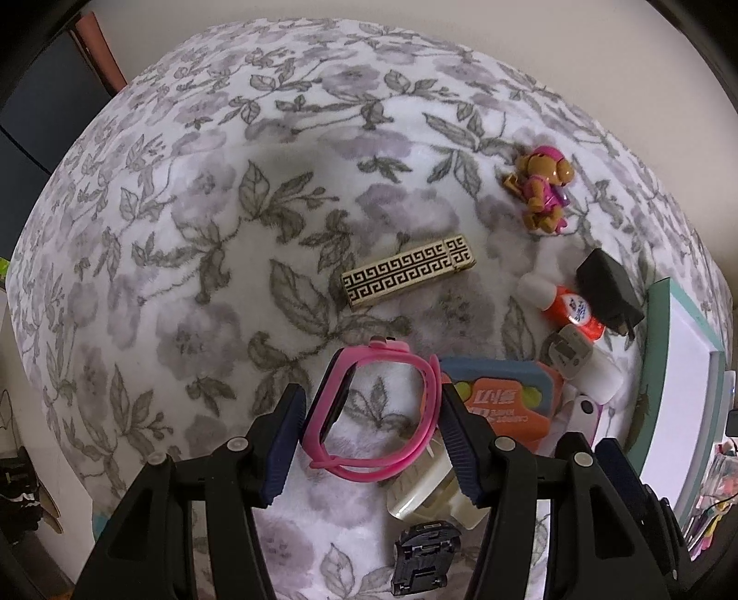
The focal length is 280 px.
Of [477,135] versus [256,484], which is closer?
[256,484]

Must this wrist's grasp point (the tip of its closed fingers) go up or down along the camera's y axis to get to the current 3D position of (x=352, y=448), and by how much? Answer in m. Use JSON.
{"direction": "down", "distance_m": 0.040}

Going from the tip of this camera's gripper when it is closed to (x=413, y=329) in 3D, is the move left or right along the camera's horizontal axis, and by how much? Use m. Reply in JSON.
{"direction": "right", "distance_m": 0.027}

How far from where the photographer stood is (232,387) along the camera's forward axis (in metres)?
0.154

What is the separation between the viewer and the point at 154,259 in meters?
0.170

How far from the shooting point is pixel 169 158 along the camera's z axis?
0.597 ft

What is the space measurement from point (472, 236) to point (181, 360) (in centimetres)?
21.0

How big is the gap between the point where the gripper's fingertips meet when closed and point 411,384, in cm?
3.7

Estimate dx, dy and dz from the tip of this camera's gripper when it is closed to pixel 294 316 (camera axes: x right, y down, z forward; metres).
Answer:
(-0.043, -0.035, 0.033)

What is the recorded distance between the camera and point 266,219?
0.176 metres

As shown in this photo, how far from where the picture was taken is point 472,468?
6.7cm

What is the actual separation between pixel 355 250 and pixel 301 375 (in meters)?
0.082

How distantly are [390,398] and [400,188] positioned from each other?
13.8cm

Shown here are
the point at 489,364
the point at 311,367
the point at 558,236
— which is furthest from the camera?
the point at 558,236

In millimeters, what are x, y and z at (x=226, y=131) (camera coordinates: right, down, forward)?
(-130, -171, 196)

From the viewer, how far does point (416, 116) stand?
0.651ft

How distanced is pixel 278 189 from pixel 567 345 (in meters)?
0.217

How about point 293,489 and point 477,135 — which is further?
point 477,135

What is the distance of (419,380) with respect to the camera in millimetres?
158

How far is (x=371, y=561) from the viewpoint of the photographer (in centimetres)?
13.3

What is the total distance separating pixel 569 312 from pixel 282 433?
175 mm

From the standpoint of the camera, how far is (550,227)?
0.518 feet

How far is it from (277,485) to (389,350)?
0.067 m

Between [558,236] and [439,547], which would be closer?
[439,547]

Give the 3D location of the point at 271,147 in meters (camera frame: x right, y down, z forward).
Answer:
(-0.076, -0.134, 0.186)

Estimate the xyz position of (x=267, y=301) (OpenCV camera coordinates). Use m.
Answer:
(-0.061, -0.010, 0.165)

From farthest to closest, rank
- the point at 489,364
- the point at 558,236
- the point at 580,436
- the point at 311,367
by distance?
the point at 558,236, the point at 311,367, the point at 489,364, the point at 580,436
